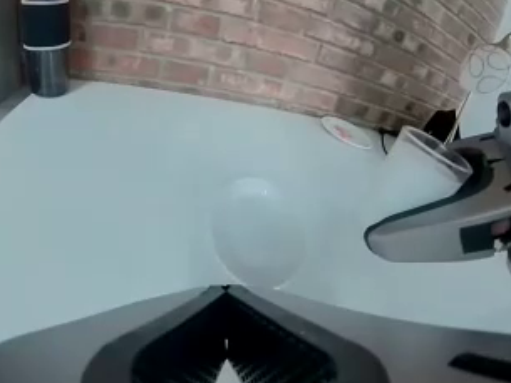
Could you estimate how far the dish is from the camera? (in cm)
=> roughly 29.8 centimeters
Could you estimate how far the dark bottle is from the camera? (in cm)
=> roughly 36.2 centimeters
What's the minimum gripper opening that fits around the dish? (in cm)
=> roughly 13.1 centimeters
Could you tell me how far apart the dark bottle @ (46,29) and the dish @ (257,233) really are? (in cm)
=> roughly 49.1 centimeters
